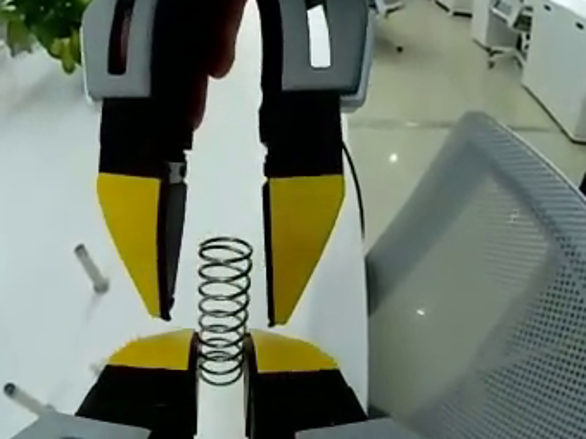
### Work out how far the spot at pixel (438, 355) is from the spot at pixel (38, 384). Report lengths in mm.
about 330 millimeters

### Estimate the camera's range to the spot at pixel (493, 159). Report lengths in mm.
about 229 millimeters

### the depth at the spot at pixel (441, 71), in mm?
about 2567 millimeters

